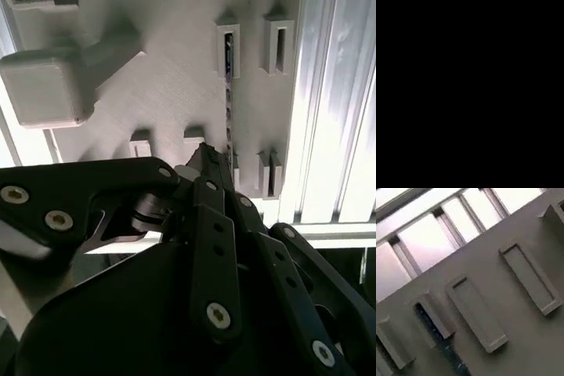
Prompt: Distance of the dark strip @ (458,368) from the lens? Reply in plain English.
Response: Estimated at 256 millimeters.

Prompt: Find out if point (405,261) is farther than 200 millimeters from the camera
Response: yes

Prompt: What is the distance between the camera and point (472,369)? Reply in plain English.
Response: Around 275 millimeters.

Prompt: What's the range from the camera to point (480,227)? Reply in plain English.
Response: Somewhere near 288 millimeters.

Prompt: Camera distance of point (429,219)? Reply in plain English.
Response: That's 288 millimeters.

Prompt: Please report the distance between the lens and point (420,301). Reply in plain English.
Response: Maybe 258 millimeters.

